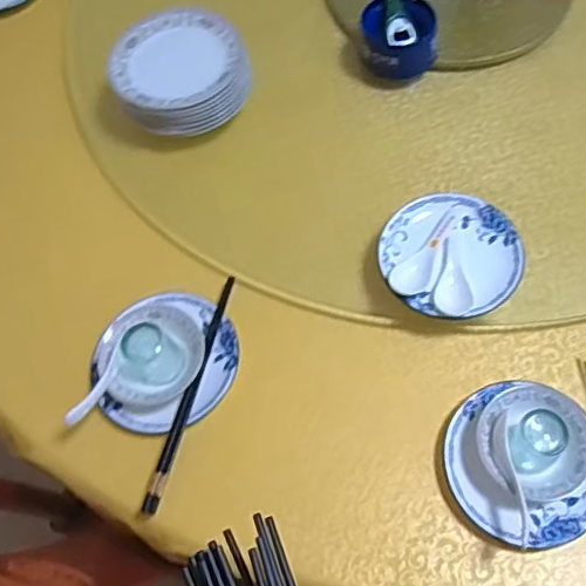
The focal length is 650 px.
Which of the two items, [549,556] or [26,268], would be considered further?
[26,268]

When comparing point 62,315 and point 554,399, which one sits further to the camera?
point 62,315

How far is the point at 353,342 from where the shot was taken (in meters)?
0.720

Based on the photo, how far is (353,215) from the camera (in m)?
0.819

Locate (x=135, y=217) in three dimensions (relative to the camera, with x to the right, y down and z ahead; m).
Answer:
(-0.199, -0.097, 0.842)

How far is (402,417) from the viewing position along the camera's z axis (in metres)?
0.687

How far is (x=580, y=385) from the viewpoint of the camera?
67.8 centimetres

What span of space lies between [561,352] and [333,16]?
586 mm

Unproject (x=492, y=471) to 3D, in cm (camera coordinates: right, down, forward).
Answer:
(19.0, 16.9, 61.6)

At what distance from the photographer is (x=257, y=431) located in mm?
688

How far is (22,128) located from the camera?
36.15 inches

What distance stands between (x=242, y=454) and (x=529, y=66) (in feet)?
2.111

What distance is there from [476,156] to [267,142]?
283 mm

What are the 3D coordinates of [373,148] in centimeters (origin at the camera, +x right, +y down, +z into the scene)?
(10.7, -19.2, 85.1)

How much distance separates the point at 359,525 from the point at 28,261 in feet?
1.637

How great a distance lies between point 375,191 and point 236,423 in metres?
0.339

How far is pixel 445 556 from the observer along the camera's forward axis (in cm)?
62.6

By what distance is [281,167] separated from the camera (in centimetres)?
87.4

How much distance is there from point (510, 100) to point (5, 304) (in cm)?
69.4

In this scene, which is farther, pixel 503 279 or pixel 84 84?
pixel 84 84

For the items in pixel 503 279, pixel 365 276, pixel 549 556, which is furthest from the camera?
pixel 365 276

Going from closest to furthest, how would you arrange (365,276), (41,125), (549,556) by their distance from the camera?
(549,556) → (365,276) → (41,125)

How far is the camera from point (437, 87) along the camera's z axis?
2.845 ft
